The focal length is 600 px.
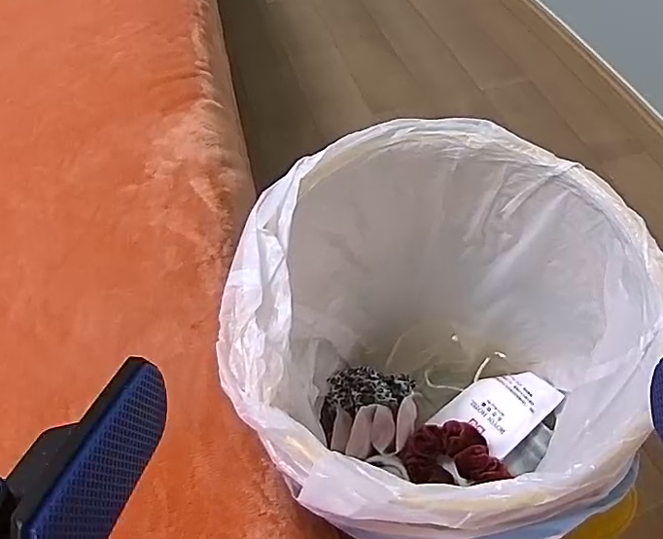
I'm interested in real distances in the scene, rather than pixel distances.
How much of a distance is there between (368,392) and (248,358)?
0.205 m

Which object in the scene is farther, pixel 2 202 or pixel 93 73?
pixel 93 73

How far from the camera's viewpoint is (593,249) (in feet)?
1.201

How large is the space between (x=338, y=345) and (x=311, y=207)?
0.138m

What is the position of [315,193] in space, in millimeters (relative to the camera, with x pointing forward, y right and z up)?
(373, -10, 47)

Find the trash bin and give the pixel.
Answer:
(456, 525)

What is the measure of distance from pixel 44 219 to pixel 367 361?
281 mm

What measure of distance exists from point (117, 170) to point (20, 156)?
0.113 metres

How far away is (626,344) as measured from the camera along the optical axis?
0.327m

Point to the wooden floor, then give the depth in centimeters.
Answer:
[406, 27], 140.1 centimeters

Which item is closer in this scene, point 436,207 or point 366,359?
point 436,207

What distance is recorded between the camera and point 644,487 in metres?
0.697

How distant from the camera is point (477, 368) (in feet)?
1.616

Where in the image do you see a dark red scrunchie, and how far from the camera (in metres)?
[456, 451], 0.430 metres

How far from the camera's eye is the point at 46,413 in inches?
12.69

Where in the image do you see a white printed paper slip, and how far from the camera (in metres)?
(508, 402), 0.452 metres

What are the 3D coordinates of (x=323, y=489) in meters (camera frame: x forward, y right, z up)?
(0.250, -0.005, -0.095)

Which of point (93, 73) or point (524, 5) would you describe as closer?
point (93, 73)

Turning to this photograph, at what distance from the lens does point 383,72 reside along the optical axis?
4.249 ft

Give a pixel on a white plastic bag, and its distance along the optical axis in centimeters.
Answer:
[456, 223], 43.3 centimeters

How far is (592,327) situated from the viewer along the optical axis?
38.8 centimetres

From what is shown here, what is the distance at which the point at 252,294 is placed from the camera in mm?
310
